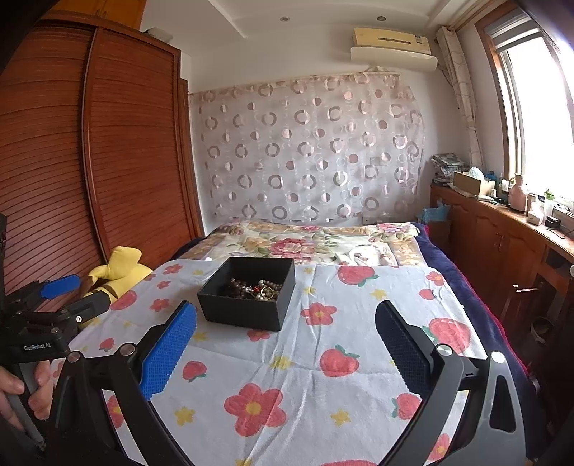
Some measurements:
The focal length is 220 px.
the jewelry at (256, 289) to the spot at (415, 133) straight line: 2.17m
camera proximity the jewelry at (256, 289) vs the spot at (372, 257): The jewelry at (256, 289)
farther one between the spot at (354, 347) and the spot at (415, 133): The spot at (415, 133)
point-to-point distance the spot at (327, 349)–the spot at (354, 347): 0.04m
the spot at (434, 227) distance to camera: 1.53m
